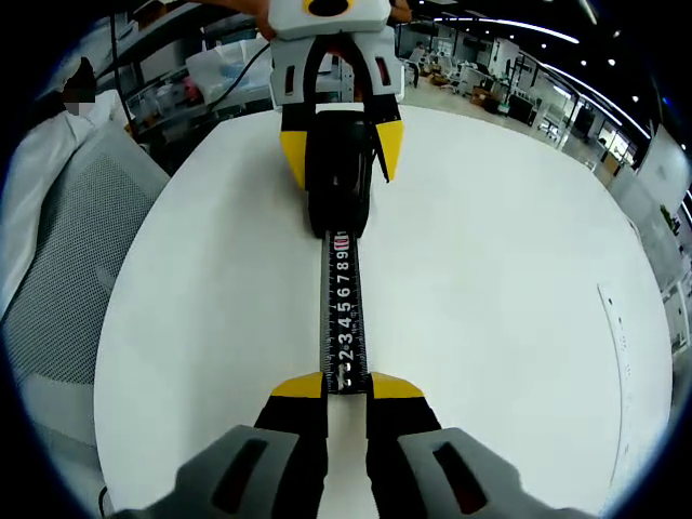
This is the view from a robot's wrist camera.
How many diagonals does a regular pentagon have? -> A regular pentagon has five diagonals.
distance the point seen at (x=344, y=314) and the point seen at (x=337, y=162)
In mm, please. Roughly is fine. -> 94
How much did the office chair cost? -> The photo can't show that.
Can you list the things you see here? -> There is a white table, a tape measure, two grippers, a white ruler-like strip, a grey mesh chair, shelves and ceiling lights.
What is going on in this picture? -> Two grippers with yellow-edged fingers hold a black tape measure stretched out over a white table in a large indoor workspace.
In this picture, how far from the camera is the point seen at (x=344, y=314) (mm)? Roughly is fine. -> 133
